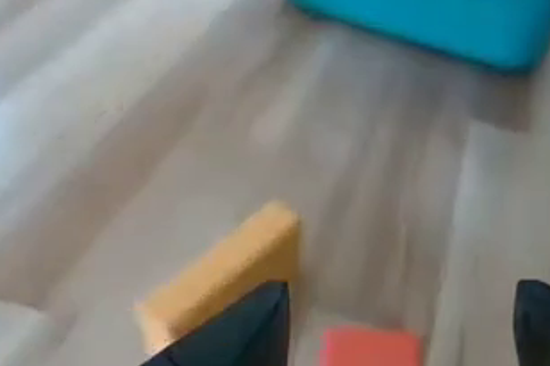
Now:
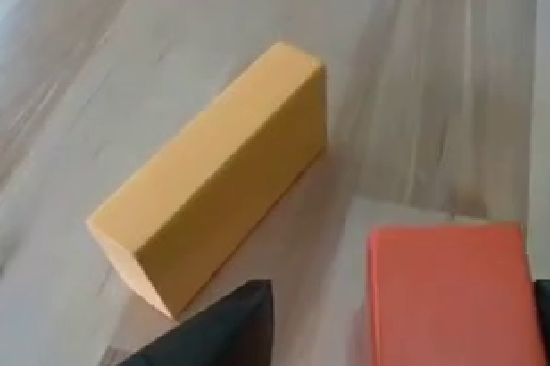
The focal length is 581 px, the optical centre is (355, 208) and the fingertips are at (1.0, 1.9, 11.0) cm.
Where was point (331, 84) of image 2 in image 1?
[304, 231]
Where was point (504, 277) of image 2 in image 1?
out of view
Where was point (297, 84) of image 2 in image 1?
[281, 231]
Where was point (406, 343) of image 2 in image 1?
out of view
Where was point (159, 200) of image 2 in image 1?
[188, 297]
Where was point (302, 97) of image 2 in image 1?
[285, 237]
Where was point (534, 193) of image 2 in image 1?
[439, 318]
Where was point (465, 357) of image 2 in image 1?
out of view
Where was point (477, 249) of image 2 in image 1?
[395, 347]
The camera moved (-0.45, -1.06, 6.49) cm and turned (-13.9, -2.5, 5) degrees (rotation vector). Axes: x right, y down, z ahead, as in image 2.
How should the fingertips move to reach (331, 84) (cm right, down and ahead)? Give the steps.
In image 1: (304, 231)
Lens distortion: small
With the camera's turn undone = (304, 231) rotated by (13.9, 2.5, -5) degrees = (325, 92)
Disparity in y = 92 - 84 = 8 px, too small to triangulate
Depth by eye ≈ 16.8 cm
Right of the camera = (x - centre x) · depth / focal length = (331 - 355) · 16.8 / 581 = -0.7 cm
Down from the camera = (y - centre y) · depth / focal length = (84 - 208) · 16.8 / 581 = -3.6 cm
Offset = (right, down, depth) - fingertips = (-0.7, -3.6, 16.8) - (1.0, 1.9, 11.0) = (-1.7, -5.5, 5.8) cm
If I closed now, would that point be between the fingertips? no
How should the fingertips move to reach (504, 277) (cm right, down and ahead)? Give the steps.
In image 1: out of view, so can't triangulate
Depth by eye ≈ 10.3 cm
Right of the camera = (x - centre x) · depth / focal length = (504 - 355) · 10.3 / 581 = 2.6 cm
Down from the camera = (y - centre y) · depth / focal length = (277 - 208) · 10.3 / 581 = 1.2 cm
Offset = (right, down, depth) - fingertips = (2.6, 1.2, 10.3) - (1.0, 1.9, 11.0) = (1.6, -0.7, -0.7) cm
If I closed now, would that point be between the fingertips? yes
